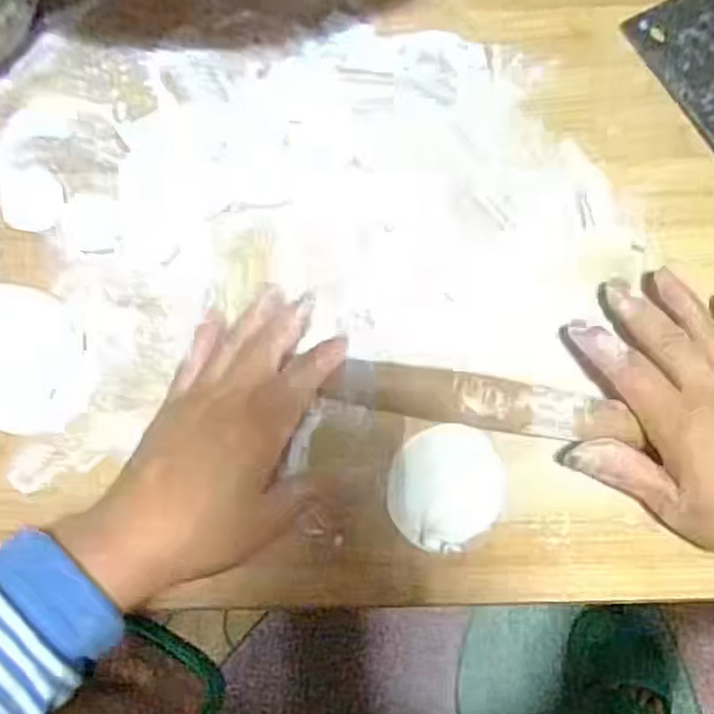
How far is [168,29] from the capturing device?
20.49 inches

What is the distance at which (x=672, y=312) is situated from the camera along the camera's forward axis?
1.319 ft

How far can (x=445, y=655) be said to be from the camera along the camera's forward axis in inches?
31.99

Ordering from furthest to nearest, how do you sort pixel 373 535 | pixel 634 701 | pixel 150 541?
1. pixel 634 701
2. pixel 373 535
3. pixel 150 541

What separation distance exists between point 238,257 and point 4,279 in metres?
0.14

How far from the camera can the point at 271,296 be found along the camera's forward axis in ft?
1.34

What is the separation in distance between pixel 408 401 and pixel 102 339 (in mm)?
178

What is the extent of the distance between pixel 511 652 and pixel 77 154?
64.6 cm

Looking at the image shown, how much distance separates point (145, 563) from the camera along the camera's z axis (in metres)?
0.31

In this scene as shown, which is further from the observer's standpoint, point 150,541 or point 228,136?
point 228,136

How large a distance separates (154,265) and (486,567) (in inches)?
10.02

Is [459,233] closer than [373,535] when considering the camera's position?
No

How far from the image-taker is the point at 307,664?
32.28 inches

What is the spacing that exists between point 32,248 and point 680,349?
365mm

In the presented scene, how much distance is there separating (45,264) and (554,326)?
11.56 inches

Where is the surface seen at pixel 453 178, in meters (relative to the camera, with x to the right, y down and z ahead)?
(0.058, -0.098, 0.474)

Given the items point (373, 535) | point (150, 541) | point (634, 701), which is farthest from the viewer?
point (634, 701)

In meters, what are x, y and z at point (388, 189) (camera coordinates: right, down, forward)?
(0.019, -0.091, 0.471)

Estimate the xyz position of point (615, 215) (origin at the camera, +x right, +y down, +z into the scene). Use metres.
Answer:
(0.150, -0.076, 0.460)

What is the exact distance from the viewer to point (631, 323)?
40.3 centimetres

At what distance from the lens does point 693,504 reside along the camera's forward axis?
351 millimetres

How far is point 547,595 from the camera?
1.214 feet

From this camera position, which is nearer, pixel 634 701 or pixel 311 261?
pixel 311 261
